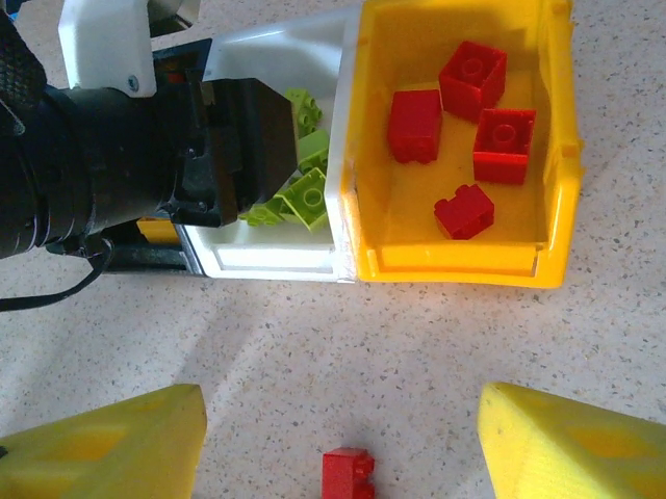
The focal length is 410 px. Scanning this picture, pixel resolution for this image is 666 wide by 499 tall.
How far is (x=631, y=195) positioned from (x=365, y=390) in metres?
0.21

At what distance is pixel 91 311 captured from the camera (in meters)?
0.38

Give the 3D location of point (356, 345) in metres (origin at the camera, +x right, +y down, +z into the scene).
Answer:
(0.015, 0.064, 0.285)

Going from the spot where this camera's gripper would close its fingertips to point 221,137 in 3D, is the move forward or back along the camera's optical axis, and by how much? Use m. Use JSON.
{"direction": "forward", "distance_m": 0.080}

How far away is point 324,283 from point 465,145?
145mm

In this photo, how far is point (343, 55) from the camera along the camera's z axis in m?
0.26

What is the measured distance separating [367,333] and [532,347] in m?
0.10

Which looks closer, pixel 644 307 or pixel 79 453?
pixel 79 453

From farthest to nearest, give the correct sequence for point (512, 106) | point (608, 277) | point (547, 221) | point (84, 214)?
1. point (512, 106)
2. point (608, 277)
3. point (547, 221)
4. point (84, 214)

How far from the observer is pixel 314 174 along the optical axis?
281mm

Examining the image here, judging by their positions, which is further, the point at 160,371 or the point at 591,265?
the point at 160,371

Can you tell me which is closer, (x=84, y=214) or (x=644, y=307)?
(x=84, y=214)

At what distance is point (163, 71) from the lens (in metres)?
0.34

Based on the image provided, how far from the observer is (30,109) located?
4.93 inches

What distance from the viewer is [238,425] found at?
0.980ft

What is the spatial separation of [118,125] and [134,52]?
0.108ft

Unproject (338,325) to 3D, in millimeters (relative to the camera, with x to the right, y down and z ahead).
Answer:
(3, 52, 294)

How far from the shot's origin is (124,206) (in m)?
0.16

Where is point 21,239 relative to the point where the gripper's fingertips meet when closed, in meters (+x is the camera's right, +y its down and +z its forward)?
(-0.106, -0.039, 0.041)

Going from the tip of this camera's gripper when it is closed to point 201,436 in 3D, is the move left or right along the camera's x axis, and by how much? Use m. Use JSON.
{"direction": "left", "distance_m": 0.031}

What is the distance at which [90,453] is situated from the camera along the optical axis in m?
0.07

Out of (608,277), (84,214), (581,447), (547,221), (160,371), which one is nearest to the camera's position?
(581,447)

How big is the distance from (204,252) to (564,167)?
23.2 centimetres

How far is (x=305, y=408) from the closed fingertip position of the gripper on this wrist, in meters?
0.21

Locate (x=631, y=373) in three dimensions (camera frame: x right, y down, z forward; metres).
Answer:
(0.167, 0.068, 0.226)

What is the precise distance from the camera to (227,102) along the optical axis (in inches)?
7.23

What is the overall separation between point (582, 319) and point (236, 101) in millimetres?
229
